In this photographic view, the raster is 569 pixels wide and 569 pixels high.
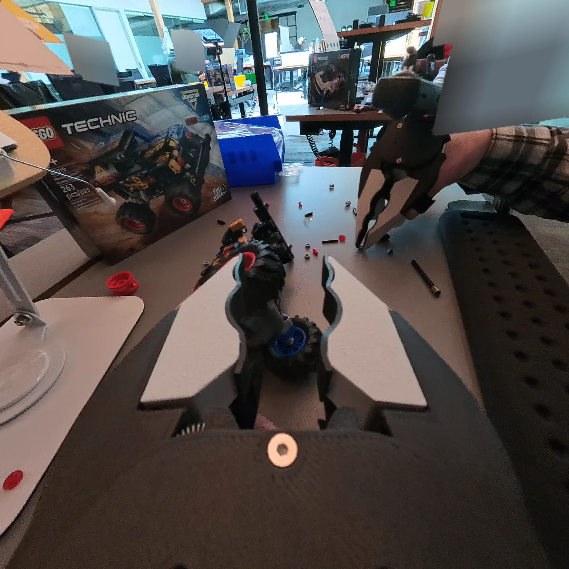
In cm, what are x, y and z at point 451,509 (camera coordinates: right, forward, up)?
(2.9, 4.2, -3.9)

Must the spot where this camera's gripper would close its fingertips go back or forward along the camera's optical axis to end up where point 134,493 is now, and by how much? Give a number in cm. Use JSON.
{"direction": "back", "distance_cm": 10.8}

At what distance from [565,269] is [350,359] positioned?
6.177 feet

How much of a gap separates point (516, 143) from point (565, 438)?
0.306 m

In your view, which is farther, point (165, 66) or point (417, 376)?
point (165, 66)

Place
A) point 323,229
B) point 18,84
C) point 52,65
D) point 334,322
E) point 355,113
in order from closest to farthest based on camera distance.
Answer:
1. point 334,322
2. point 52,65
3. point 323,229
4. point 355,113
5. point 18,84

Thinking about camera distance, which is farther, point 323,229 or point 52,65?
point 323,229

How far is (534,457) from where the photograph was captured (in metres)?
0.146

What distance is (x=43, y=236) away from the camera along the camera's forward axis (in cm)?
202.6

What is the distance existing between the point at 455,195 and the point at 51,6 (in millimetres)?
7659

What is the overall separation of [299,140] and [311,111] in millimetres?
1988

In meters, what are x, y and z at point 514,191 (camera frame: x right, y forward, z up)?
(0.297, 0.308, 0.120)

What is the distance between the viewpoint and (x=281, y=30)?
4789 millimetres

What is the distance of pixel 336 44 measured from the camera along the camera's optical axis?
65.70 inches

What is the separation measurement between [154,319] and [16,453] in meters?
0.142

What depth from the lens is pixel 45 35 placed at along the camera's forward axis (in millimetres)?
159

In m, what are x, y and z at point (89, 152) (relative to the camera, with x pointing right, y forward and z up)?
(-0.242, 0.296, 0.164)

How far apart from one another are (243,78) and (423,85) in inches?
148.31

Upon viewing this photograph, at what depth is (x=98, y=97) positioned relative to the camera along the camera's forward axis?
0.299 meters

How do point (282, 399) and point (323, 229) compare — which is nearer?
point (282, 399)

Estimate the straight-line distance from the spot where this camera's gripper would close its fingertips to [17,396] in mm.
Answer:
268

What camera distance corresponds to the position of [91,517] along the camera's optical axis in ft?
0.134

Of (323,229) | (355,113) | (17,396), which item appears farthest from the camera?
(355,113)

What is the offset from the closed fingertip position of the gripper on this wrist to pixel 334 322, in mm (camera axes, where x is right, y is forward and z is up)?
(18, -65, -29)

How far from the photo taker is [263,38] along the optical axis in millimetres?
4391

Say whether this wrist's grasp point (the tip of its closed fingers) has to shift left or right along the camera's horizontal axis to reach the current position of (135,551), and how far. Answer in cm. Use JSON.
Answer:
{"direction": "left", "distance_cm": 2.3}

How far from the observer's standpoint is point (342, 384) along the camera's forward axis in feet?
0.219
